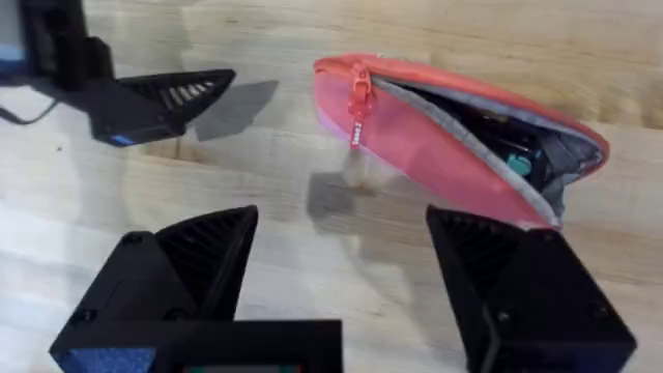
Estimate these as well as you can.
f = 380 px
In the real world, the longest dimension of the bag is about 21.9 centimeters.
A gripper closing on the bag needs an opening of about 8.9 centimeters.
